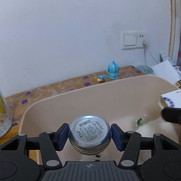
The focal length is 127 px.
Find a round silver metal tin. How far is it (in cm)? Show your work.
Location: (90, 134)
Edges: (68, 135), (110, 135)
Apparent span = 110 - 68 = 42 px
Actual span ≈ 4.4 cm
Depth = focal length * actual span / apparent span = 127 * 4.4 / 42 = 13.3 cm
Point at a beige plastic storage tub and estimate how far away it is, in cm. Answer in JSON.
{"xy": [107, 95], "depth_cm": 26.3}
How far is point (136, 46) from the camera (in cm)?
57.5
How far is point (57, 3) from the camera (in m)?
0.360
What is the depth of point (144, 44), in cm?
57.2
